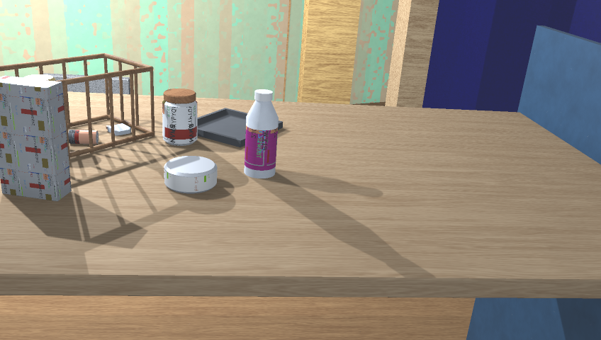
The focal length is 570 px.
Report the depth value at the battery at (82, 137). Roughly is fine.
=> roughly 1060 millimetres
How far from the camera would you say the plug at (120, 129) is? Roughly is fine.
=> roughly 1131 millimetres
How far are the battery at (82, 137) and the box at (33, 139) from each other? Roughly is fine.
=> roughly 245 millimetres
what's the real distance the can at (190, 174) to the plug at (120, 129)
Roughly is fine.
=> roughly 313 millimetres
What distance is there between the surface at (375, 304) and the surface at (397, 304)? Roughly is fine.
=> roughly 82 millimetres
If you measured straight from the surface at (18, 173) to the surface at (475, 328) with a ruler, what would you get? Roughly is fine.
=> roughly 1407 millimetres
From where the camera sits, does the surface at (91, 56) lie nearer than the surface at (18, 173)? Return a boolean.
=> false
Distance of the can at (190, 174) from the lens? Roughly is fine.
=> roughly 895 millimetres
